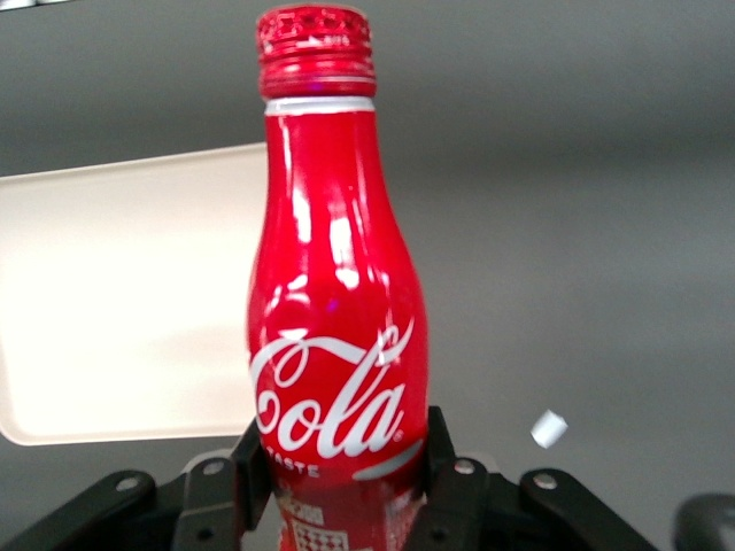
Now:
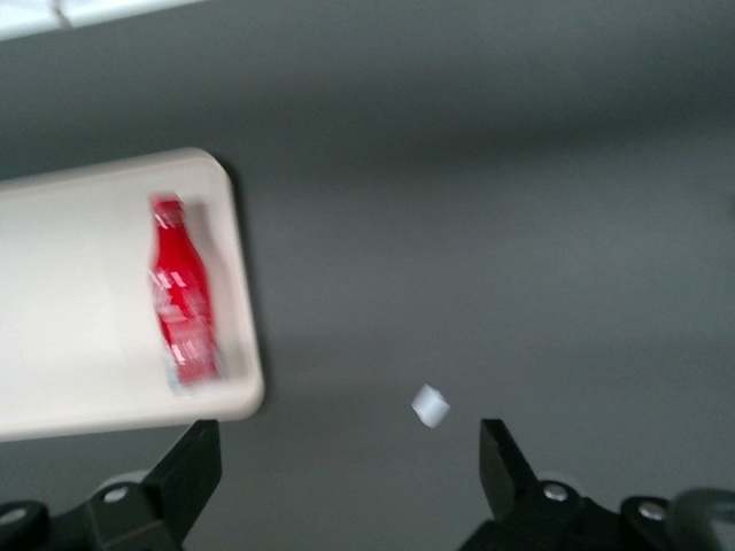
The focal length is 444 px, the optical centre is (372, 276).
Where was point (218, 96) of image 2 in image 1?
hidden
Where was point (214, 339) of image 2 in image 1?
hidden
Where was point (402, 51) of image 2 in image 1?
[558, 49]
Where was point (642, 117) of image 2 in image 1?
out of view
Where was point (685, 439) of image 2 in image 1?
out of view
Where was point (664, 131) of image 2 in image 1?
out of view
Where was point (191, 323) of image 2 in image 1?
hidden
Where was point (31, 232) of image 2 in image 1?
[118, 229]
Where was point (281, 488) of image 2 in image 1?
hidden
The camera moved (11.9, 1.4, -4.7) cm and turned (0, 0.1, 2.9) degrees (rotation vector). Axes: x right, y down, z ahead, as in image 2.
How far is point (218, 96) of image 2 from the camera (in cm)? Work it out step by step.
Same point in image 1: hidden, so can't triangulate
Depth by eye ≈ 43.9 cm
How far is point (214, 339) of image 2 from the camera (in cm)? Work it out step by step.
Same point in image 1: hidden, so can't triangulate
Depth by eye ≈ 44.8 cm
